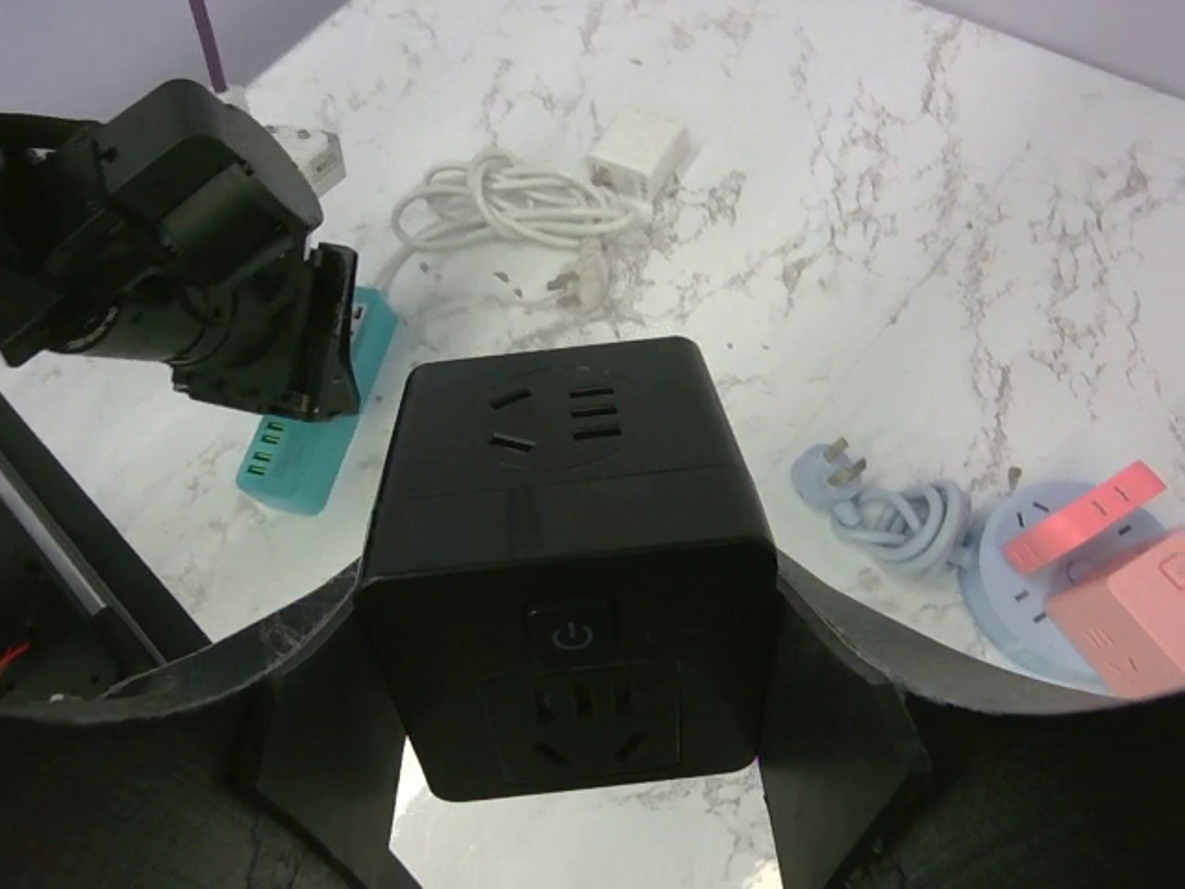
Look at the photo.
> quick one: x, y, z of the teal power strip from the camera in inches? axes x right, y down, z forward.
(-7.1, 0.3, 17.3)
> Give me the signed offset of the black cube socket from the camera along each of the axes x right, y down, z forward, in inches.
(-0.1, 0.8, 3.9)
